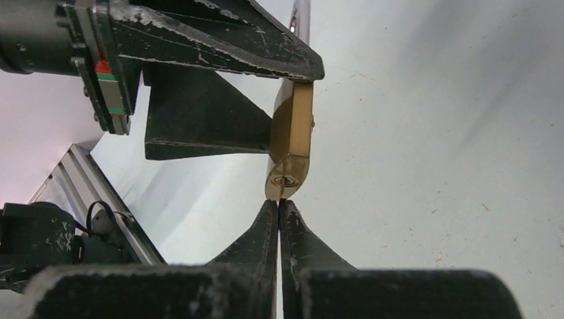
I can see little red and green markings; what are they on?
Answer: They are on the side of the black robot arm at the upper left.
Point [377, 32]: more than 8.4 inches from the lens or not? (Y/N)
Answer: Y.
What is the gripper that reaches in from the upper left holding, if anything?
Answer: It is holding a brass-coloured padlock between its black fingers.
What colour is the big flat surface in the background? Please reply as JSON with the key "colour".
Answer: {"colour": "white"}
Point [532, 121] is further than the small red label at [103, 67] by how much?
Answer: 5.7 inches.
